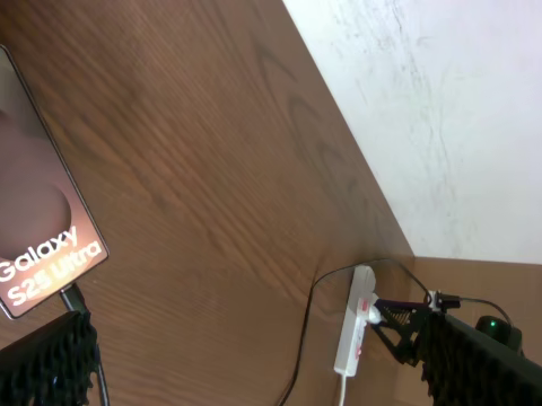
Query: Find the depth of the surface at (516, 265). Give it in centimeters. Roughly is fine. Spell it out.
Result: One hundred centimetres.
Query: closer to camera: the surface at (525, 351) or the surface at (241, 253)?
Result: The surface at (241, 253).
Query: distance from camera to the surface at (136, 59), in centimeters? Roughly is fine. Spell it out.
Result: Thirty-two centimetres.
Query: The surface at (52, 44) vs the surface at (497, 356): is the first one nearer the camera?
Result: No.
Query: Estimate the distance between the camera and the surface at (401, 137). Give it in centimeters. Roughly is fine. Spell it out.
Result: Sixty-nine centimetres.
Query: Say how far the surface at (516, 265) is from the surface at (525, 351). Give it in centimeters. Roughly is fine. Spell it out.
Result: Twenty-three centimetres.
